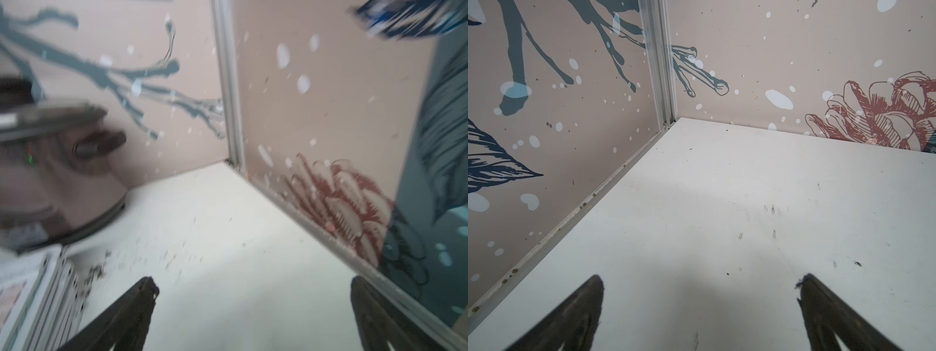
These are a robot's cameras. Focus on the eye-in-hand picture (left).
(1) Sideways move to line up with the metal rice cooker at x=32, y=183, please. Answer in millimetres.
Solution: 279 mm left
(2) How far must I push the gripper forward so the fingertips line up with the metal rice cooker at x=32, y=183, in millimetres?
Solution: 153 mm
